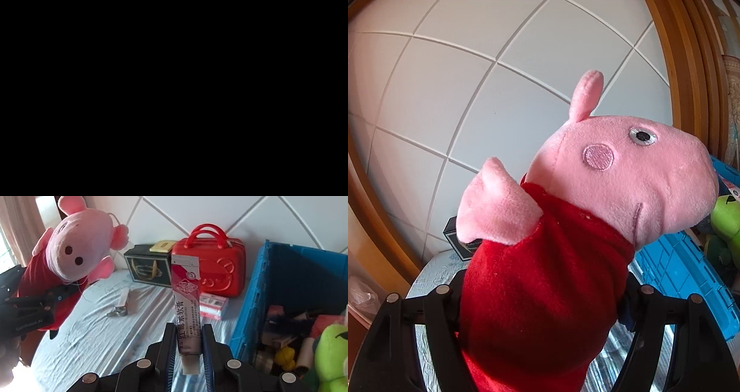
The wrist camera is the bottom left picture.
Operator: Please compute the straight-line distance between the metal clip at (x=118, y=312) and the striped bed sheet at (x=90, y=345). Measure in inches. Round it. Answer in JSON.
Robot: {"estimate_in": 8}
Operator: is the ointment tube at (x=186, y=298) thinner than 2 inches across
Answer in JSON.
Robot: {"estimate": true}
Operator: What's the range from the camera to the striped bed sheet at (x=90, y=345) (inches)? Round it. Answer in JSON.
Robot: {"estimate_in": 25}
